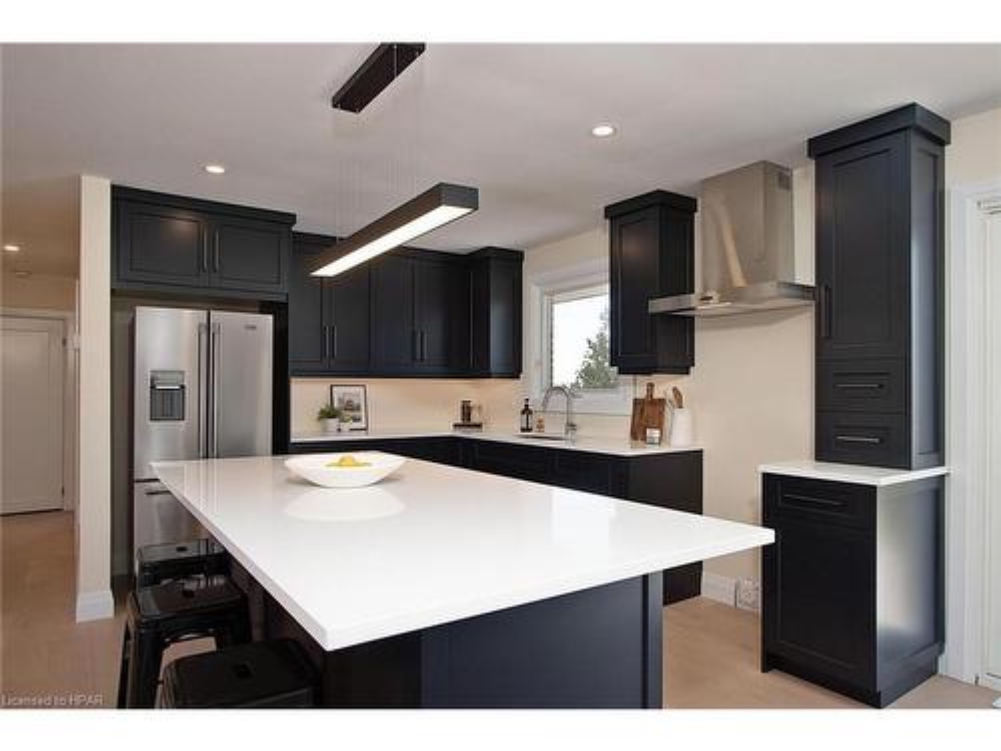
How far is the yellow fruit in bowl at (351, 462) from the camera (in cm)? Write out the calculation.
Opposite edges: (326, 465), (370, 464)
True span ≈ 16.7 cm
Span in pixels = √((370 − 326)² + (465 − 464)²) = 44 px
Focal length ≈ 660 px
Depth = focal length × true span / span in pixels = 660 × 16.7 / 44 = 250.5 cm
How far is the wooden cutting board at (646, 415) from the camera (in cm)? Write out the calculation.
Opposite edges: (650, 382), (646, 441)
True span ≈ 37.8 cm
Span in pixels = √((650 − 646)² + (441 − 382)²) = 59 px
Depth = focal length × true span / span in pixels = 660 × 37.8 / 59 = 422.8 cm
